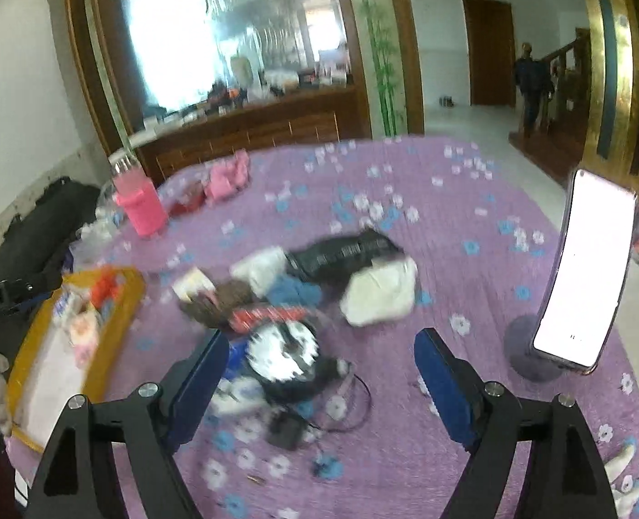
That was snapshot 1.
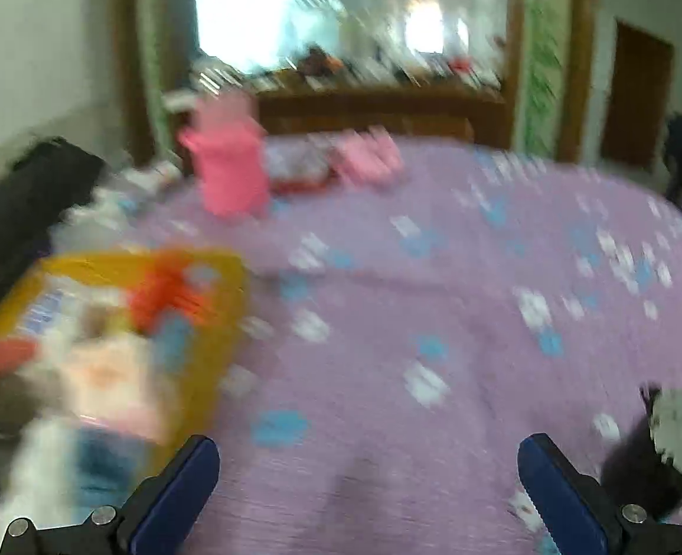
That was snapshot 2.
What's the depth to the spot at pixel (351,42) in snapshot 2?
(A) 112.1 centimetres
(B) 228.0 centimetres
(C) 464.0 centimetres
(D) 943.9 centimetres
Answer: (A) 112.1 centimetres
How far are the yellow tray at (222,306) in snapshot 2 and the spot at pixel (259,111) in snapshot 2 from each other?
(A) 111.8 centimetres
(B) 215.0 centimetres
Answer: (A) 111.8 centimetres
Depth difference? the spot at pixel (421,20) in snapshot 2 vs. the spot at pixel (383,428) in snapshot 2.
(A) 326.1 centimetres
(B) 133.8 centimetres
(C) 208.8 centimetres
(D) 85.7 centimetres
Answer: (D) 85.7 centimetres
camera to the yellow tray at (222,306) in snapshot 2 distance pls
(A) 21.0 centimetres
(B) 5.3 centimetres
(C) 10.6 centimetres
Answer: (A) 21.0 centimetres
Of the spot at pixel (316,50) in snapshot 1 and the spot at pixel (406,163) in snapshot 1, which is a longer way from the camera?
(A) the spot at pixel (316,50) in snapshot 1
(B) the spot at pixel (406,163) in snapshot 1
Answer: (A) the spot at pixel (316,50) in snapshot 1
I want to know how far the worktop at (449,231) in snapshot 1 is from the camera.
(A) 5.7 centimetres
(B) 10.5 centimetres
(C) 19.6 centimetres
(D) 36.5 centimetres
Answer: (D) 36.5 centimetres
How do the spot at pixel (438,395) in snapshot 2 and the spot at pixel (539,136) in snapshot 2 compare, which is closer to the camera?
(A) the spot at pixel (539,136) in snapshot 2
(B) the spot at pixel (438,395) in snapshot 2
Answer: (B) the spot at pixel (438,395) in snapshot 2
